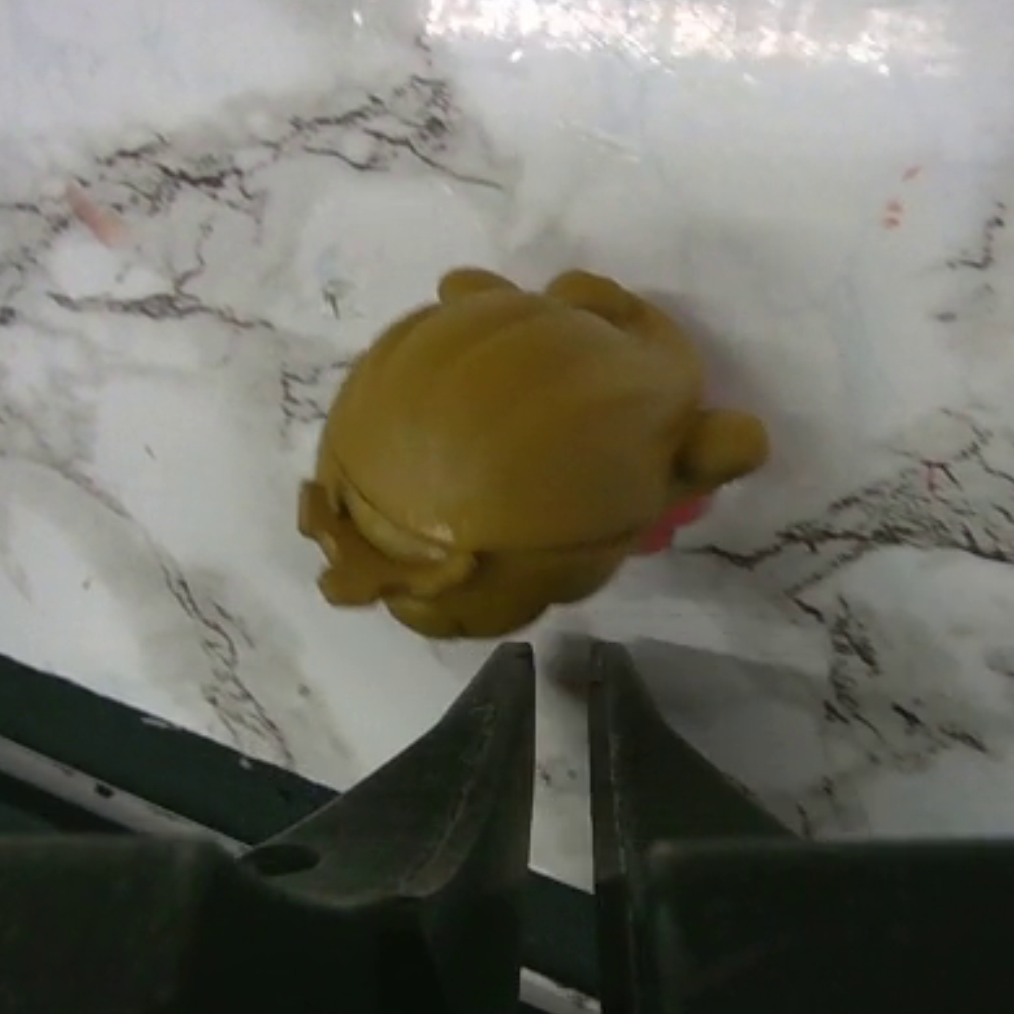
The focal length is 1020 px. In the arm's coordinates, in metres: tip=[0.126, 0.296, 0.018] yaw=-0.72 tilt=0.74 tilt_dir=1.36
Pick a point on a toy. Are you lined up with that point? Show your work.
Toy: at (521, 440)
Going straight down, the gripper lands at: (581, 657)
Error right in the picture ~ 0.018 m (as if seen from straight overhead; perspective puts the point's pixel left of the landing spot)
Error up in the picture ~ 0.041 m
Picture right, in the arm's axes = (cos(yaw), sin(yaw)) = (cos(-0.72), sin(-0.72)) = (0.752, -0.659)
Picture up, in the arm's axes = (-sin(yaw), cos(yaw)) = (0.659, 0.752)
Move = error right * picture right + error up * picture up = 0.018 * (0.752, -0.659) + 0.041 * (0.659, 0.752) = (0.041, 0.019) m
Target = tip + move = (0.126, 0.296) + (0.041, 0.019) = (0.167, 0.315) m
Length of the move = sqrt(0.041**2 + 0.019**2) = 0.045 m
Lined up (within 0.02 m)? 0.045 >= 0.02, so no
